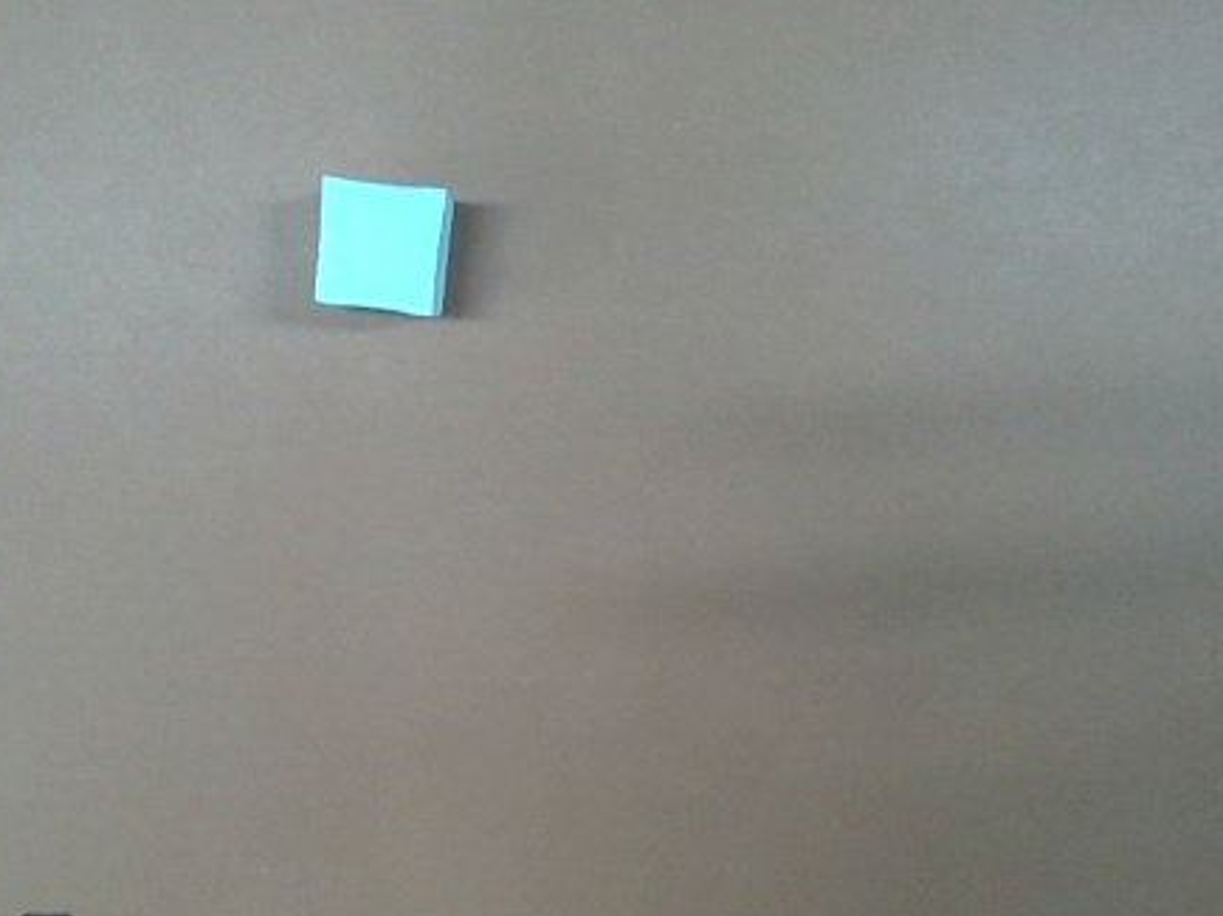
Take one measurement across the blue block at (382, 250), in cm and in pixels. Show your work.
Real size ≈ 6.0 cm
Opposite edges: (376, 311), (389, 185)
Apparent size = √((389 − 376)² + (311 − 185)²) = 127 px
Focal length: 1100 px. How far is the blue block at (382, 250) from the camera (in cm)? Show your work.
Depth = focal length × real size ÷ apparent size = 1100 × 6.0 ÷ 127 = 52.0 cm
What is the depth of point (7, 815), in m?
0.661
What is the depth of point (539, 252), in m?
0.576
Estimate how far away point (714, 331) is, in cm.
58.1
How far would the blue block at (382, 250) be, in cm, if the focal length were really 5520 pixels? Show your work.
Depth = focal length × real size ÷ apparent size = 5520 × 6.0 ÷ 127 = 260.8 cm
